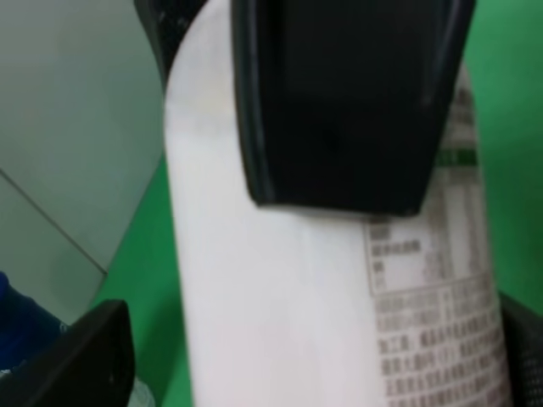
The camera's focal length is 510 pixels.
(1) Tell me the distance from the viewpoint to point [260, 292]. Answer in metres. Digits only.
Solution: 0.071
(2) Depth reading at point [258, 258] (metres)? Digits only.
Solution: 0.071
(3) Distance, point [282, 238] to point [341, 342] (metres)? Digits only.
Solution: 0.016
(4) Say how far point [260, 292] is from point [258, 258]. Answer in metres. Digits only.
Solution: 0.005
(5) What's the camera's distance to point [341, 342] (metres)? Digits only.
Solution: 0.068
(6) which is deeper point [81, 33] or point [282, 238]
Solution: point [81, 33]
